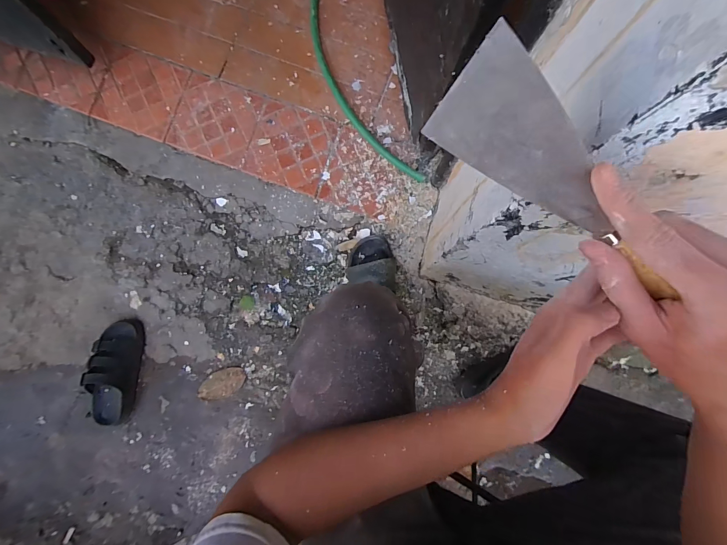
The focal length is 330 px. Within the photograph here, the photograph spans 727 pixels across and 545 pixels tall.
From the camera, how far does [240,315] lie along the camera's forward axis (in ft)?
2.834

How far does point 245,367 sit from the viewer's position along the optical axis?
85.3 centimetres

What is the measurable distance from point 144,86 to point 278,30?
0.353 meters

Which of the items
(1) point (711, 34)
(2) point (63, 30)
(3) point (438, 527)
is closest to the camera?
(1) point (711, 34)

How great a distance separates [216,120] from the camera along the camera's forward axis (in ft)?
2.676

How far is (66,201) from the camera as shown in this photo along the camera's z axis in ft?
2.717

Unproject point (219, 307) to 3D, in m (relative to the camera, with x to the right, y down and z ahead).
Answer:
(-0.370, 0.091, 0.856)

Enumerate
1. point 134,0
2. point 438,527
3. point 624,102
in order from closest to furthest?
point 624,102
point 438,527
point 134,0

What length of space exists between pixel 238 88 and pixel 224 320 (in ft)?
1.907

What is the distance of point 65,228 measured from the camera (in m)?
0.841

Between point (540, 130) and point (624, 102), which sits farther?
point (624, 102)

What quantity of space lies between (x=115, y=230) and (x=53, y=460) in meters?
0.609

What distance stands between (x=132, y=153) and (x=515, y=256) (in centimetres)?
88.5

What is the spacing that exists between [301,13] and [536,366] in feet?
3.231

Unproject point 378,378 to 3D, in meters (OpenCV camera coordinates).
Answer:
(0.014, 0.101, 0.318)

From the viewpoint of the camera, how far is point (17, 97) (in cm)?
76.7

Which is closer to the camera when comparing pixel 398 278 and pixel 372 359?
pixel 372 359

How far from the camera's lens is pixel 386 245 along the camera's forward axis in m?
0.789

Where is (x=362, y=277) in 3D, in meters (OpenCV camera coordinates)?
(-0.002, 0.013, 0.778)

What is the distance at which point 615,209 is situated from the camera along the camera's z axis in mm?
172

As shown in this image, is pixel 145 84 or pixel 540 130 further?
pixel 145 84

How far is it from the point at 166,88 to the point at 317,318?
0.800 meters

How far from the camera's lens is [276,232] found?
0.829 m
